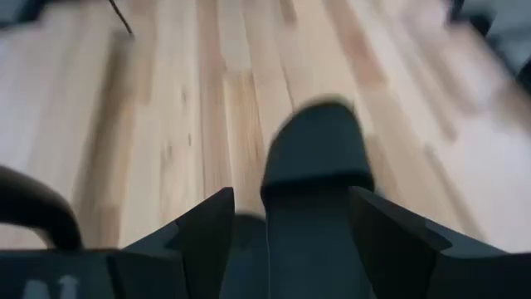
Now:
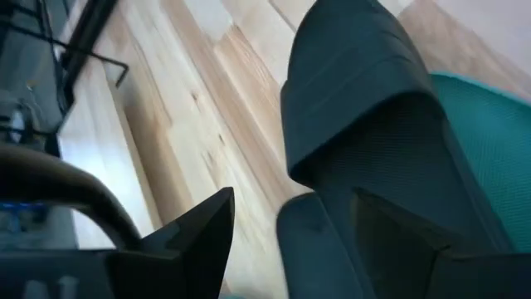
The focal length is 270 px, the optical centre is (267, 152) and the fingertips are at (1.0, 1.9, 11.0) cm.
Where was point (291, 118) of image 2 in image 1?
[276, 155]
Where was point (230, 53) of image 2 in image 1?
[235, 88]
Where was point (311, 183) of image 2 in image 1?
[267, 205]
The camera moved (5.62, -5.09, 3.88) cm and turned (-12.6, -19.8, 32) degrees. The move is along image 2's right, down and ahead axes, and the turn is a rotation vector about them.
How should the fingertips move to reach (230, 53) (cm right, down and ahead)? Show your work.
In image 1: (235, 88)
Lens distortion: small
Corrected for the turn = (235, 88) rotated by (12.6, 19.8, -32) degrees = (277, 27)
Parallax in x = 277 - 230 = 47 px
Pixels from centre = 277 - 267 = 10 px
Depth = (focal length × move right - pixels from centre × move ahead) / parallax = (270 × 5.62 - 10 × 3.88) / 47 = (1517.4 - 38.8) / 47 = 1478.6 / 47 = 31.5 cm
Right of the camera = (x - centre x) × depth / focal length = (230 - 267) × 31.5 / 270 = -4.3 cm
Down from the camera = (y - centre y) × depth / focal length = (53 - 152) × 31.5 / 270 = -11.6 cm
From the fingertips = (right, down, depth) - fingertips = (-4.3, -11.6, 31.5) - (1.0, 1.9, 11.0) = (-5.3, -13.5, 20.5) cm
Between the fingers? no
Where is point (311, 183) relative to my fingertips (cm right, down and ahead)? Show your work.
In image 1: (267, 205)
Lens distortion: small
Corrected for the turn = (267, 205) rotated by (12.6, 19.8, -32) degrees = (373, 114)
Parallax in y = 114 - 183 = -69 px
Pixels from centre = 114 - 152 = -38 px
Depth = (focal length × move down - pixels from centre × move ahead) / parallax = (270 × (-5.09) - (-38) × 3.88) / (-69) = (-1374.3 - (-147.44)) / (-69) = -1226.86 / (-69) = 17.8 cm
Right of the camera = (x - centre x) × depth / focal length = (311 - 267) × 17.8 / 270 = 2.9 cm
Down from the camera = (y - centre y) × depth / focal length = (183 - 152) × 17.8 / 270 = 2.0 cm
From the fingertips = (right, down, depth) - fingertips = (2.9, 2.0, 17.8) - (1.0, 1.9, 11.0) = (1.9, 0.1, 6.8) cm
Between the fingers? no
